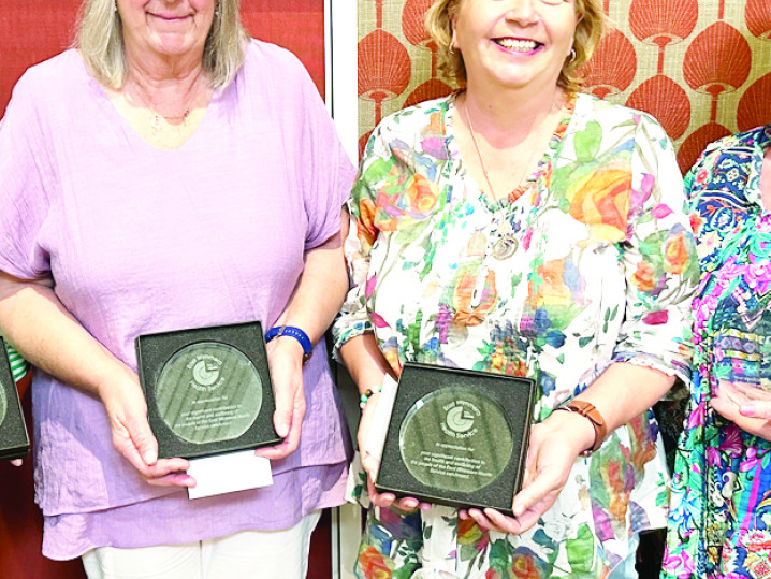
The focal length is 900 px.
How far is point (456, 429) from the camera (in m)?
1.47
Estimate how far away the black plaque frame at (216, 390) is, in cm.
154.6
